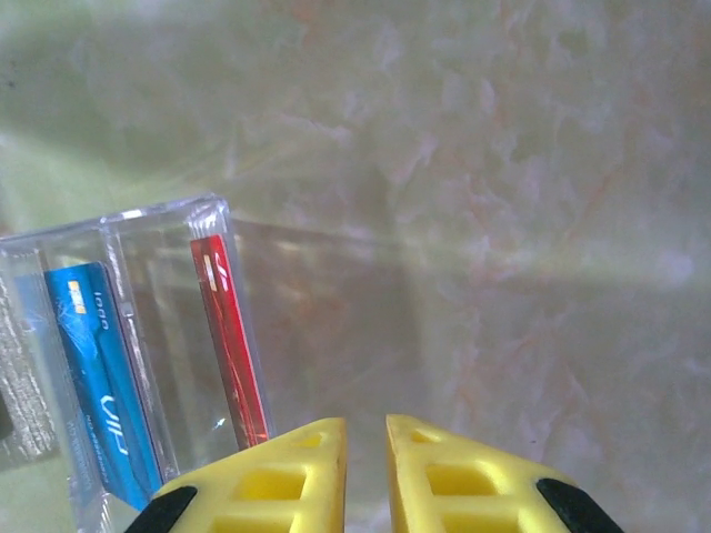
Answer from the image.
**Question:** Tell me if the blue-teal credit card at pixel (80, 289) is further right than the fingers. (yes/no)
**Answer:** no

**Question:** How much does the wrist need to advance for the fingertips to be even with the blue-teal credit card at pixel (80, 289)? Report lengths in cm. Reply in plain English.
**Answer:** Looking down the gripper's axis, the fingertips are behind the blue-teal credit card at pixel (80, 289) by 4.9 centimeters.

